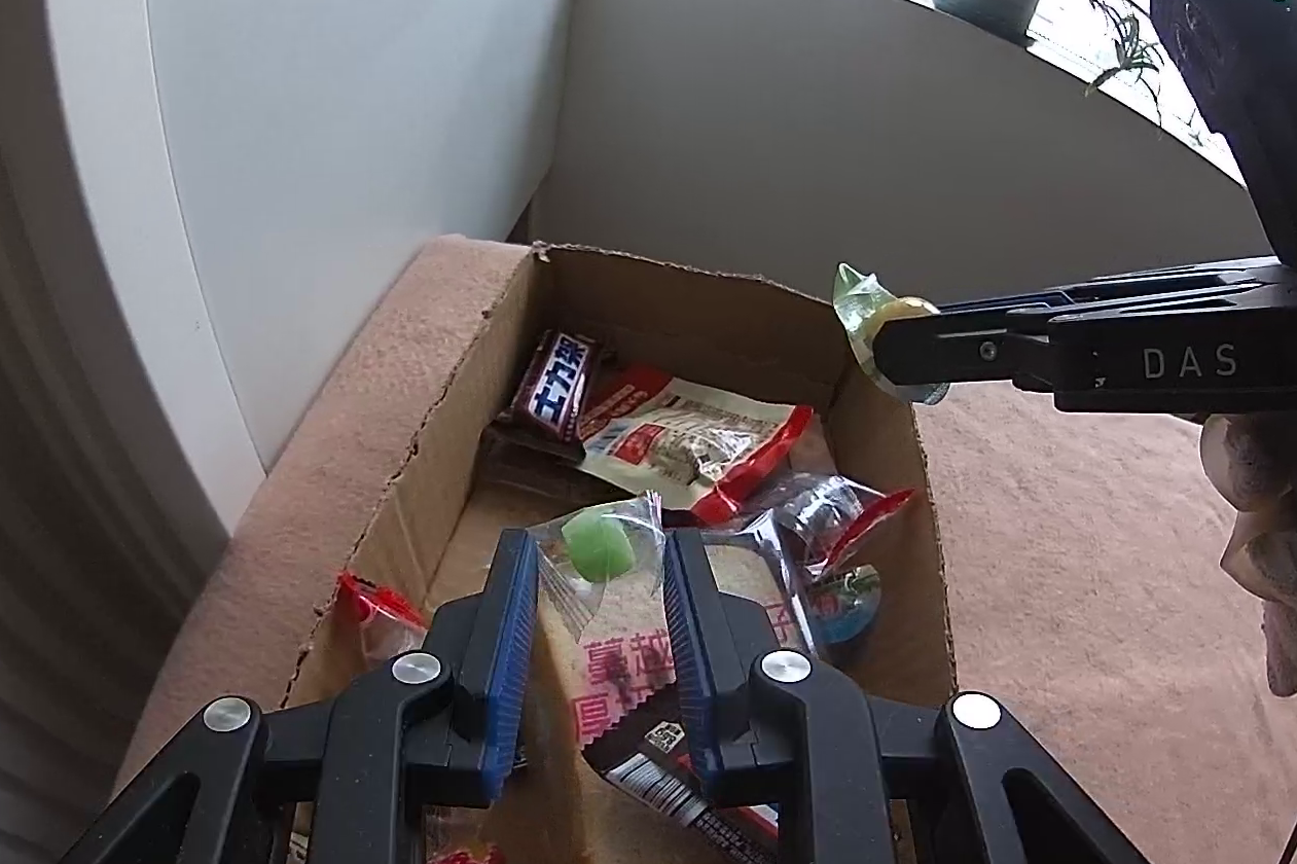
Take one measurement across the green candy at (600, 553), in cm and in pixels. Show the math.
Real size ≈ 1.9 cm
Edge pixels: (583, 512), (612, 579)
Size in pixels = sqrt((612 - 583)^2 + (579 - 512)^2) = 73 px
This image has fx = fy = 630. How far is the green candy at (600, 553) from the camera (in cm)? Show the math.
Depth = focal length * real size / size in pixels = 630 * 1.9 / 73 = 16.4 cm
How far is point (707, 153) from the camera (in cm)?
72.8
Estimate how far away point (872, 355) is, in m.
0.16
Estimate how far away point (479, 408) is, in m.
0.24
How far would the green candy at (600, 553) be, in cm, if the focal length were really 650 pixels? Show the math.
Depth = focal length * real size / size in pixels = 650 * 1.9 / 73 = 16.9 cm
